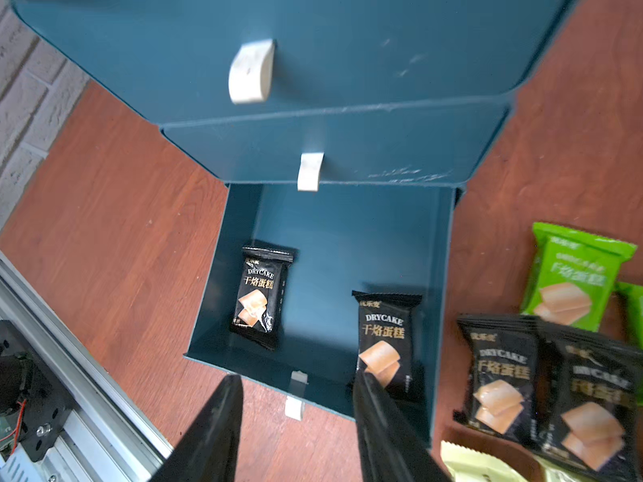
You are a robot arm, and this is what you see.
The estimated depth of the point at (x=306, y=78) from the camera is 0.108 m.
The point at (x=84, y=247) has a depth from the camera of 0.368 m.
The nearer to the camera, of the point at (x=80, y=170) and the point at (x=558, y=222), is the point at (x=558, y=222).
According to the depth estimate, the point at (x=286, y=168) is 0.184 m from the camera.
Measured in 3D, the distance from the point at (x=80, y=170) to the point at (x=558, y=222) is 0.621 m.
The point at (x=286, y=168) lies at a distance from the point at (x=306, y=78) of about 0.079 m.
